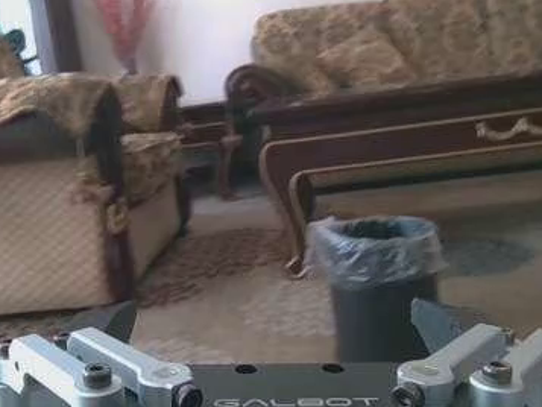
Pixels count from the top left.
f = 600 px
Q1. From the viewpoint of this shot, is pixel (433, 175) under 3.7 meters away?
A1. Yes.

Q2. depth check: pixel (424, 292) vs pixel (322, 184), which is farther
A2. Pixel (322, 184).

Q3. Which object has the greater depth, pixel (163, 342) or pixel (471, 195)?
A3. Pixel (471, 195).

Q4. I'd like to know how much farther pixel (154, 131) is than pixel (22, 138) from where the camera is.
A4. ~0.83 meters.

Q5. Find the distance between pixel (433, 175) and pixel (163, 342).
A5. ~1.76 meters.

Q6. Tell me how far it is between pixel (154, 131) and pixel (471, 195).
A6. ~1.31 meters.

